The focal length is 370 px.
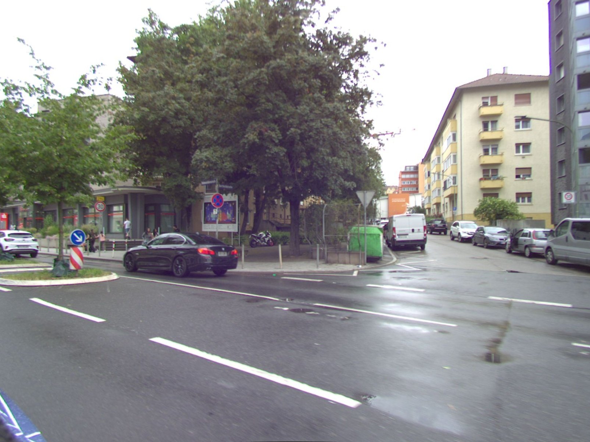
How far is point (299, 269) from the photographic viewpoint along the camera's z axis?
14297 millimetres

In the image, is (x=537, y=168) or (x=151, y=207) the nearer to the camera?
(x=151, y=207)

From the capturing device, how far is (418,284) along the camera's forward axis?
877 inches

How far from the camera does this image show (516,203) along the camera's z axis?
39433 millimetres

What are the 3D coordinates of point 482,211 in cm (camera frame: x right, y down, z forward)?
(2001, -93, 3917)

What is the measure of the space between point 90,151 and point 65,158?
1.29 m

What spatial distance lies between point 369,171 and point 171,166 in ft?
42.8

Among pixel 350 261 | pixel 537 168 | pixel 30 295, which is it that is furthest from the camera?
pixel 537 168

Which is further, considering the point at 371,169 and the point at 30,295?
the point at 371,169

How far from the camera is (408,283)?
880 inches

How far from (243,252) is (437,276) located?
6365 millimetres

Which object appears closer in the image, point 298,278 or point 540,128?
point 298,278

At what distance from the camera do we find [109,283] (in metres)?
10.3

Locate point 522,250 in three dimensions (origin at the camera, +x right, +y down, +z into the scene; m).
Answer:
(11.62, 1.47, 18.79)

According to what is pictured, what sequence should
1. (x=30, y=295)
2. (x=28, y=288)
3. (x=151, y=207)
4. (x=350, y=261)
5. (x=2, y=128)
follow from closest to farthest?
1. (x=30, y=295)
2. (x=28, y=288)
3. (x=2, y=128)
4. (x=350, y=261)
5. (x=151, y=207)

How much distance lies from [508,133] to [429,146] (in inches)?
1249

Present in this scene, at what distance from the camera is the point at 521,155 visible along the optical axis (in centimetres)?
4489

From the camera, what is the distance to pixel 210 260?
36.0ft

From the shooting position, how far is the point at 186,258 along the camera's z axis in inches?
453

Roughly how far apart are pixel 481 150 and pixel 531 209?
8.96m

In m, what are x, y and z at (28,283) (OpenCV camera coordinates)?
(-6.66, 1.53, 9.21)

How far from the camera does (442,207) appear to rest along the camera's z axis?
66194 mm

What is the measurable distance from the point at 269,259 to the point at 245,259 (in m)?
6.55
